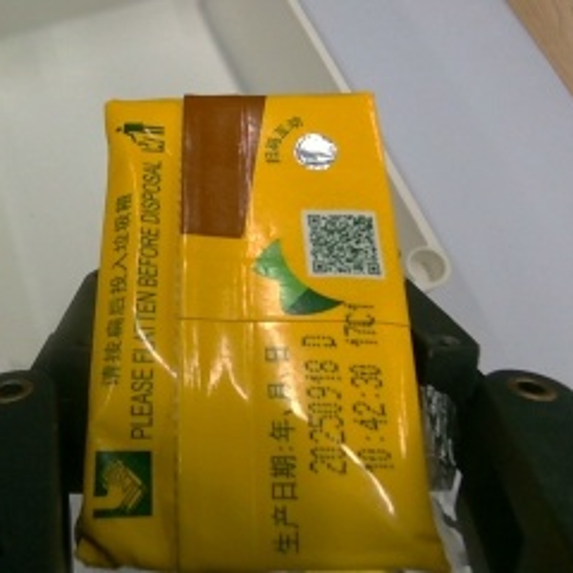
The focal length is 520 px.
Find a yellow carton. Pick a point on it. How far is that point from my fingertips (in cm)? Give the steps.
Where the fingertips would meet: pixel (252, 316), depth ≈ 11.2 cm
Yellow carton: pixel (256, 471), depth ≈ 6.8 cm
Ahead = object depth − fingertip depth = 6.8 − 11.2 = -4.4 cm
Right of the fingertips ≈ -0.3 cm
Down from the fingertips ≈ 1.8 cm
Straight-line distance = √(ahead² + right² + down²) = √((-4.4)² + (-0.3)² + 1.8²) = 4.8 cm
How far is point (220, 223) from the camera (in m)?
0.080
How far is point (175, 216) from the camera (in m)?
0.081
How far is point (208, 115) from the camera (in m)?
0.085
